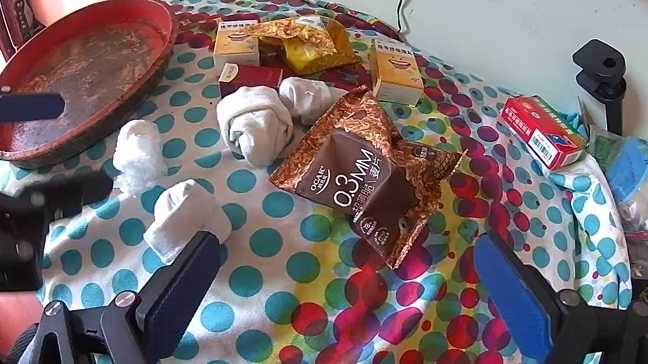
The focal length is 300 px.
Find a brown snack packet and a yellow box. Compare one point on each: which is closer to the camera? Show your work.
Brown snack packet: pixel (352, 164), depth ≈ 22.6 cm
Yellow box: pixel (396, 78), depth ≈ 32.3 cm
Depths: 22.6 < 32.3
Answer: brown snack packet
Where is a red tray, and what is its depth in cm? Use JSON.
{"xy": [104, 56], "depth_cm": 30.7}
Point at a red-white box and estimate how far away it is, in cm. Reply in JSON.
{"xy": [535, 122], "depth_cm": 31.7}
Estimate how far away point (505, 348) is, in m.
0.183
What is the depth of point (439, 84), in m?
0.386
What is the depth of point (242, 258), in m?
0.203
